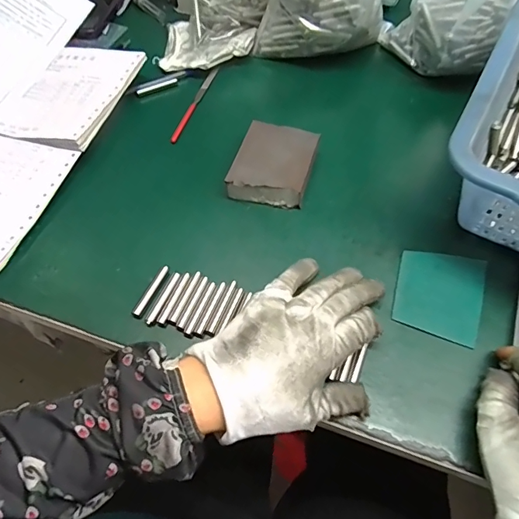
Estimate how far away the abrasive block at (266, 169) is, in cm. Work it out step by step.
Edge pixels: (280, 125), (260, 203)
Real size ≈ 7.6 cm
Size in pixels = sqrt((280 - 260)^2 + (203 - 125)^2) = 81 px
Focal length ≈ 430 px
Depth = focal length * real size / size in pixels = 430 * 7.6 / 81 = 40.3 cm
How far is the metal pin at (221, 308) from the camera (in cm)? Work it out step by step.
Edge pixels: (235, 281), (208, 334)
Real size ≈ 4.8 cm
Size in pixels = sqrt((235 - 208)^2 + (334 - 281)^2) = 59 px
Depth = focal length * real size / size in pixels = 430 * 4.8 / 59 = 35.0 cm
